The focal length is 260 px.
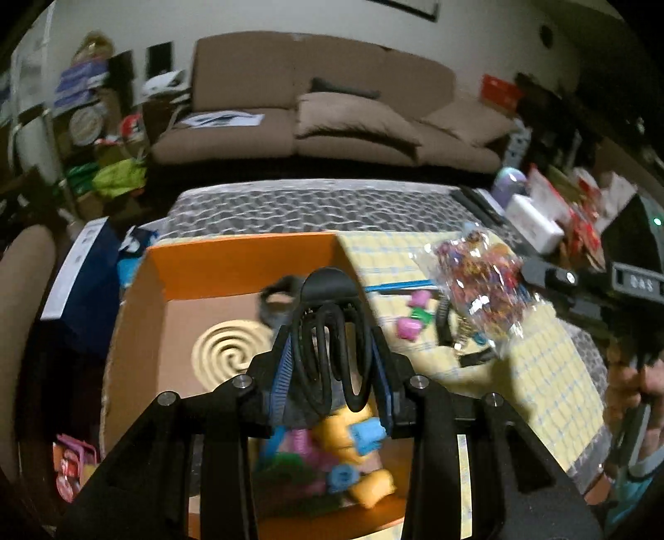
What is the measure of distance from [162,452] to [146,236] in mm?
921

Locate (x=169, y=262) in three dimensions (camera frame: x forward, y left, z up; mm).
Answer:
(267, 194, 7)

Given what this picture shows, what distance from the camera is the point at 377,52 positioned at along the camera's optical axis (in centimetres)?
118.4

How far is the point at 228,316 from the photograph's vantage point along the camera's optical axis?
1.006 feet

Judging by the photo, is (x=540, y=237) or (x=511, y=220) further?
(x=511, y=220)

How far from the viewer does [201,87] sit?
3.497ft

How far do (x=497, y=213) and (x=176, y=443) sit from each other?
80.3 cm

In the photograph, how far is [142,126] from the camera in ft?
2.390

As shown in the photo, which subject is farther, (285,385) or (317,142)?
(317,142)

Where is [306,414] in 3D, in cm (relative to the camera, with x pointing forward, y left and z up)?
(20.3, 2.1, -13.2)

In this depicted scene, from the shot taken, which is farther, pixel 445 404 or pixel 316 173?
pixel 316 173

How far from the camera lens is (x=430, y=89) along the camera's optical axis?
1.367m

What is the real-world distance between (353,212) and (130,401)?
1.605 feet

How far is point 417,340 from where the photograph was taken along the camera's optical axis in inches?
12.56

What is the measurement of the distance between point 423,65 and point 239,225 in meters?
1.760

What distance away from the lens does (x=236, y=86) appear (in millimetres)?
1120

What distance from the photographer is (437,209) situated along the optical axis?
58.7 cm

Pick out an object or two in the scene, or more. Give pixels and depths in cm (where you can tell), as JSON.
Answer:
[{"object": "yellow checked cloth", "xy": [548, 374]}, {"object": "brown sofa", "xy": [323, 104], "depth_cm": 89.6}, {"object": "spiral coil", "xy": [230, 353], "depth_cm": 23.5}, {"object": "open orange box", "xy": [232, 258], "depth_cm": 28.9}]
